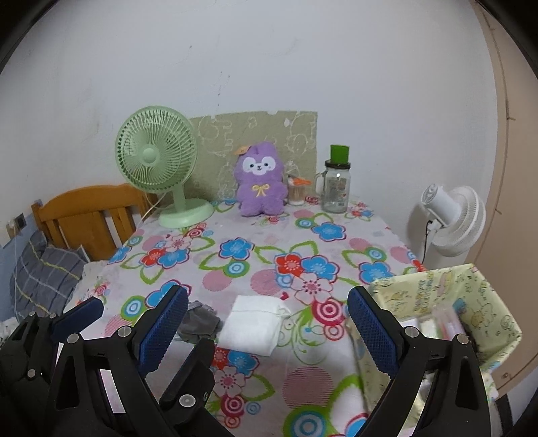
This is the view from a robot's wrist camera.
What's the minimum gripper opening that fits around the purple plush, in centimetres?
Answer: 12.6 cm.
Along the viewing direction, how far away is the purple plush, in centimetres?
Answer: 53.9 cm.
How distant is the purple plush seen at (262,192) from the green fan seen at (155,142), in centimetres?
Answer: 29.7 cm.
